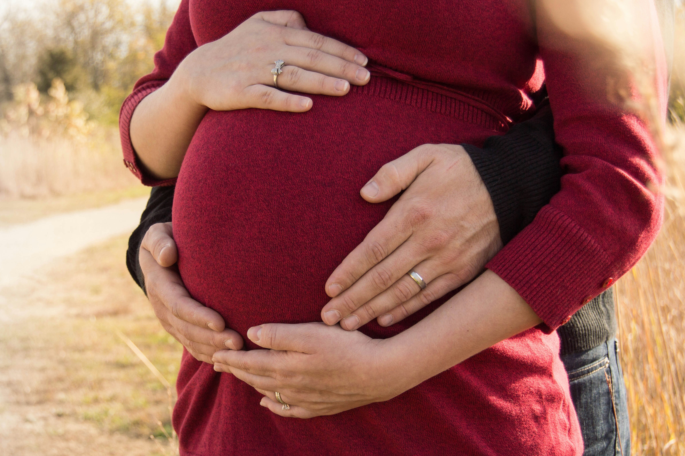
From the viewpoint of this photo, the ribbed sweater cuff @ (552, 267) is 57 cm away.
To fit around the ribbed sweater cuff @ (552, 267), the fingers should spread 9 cm.
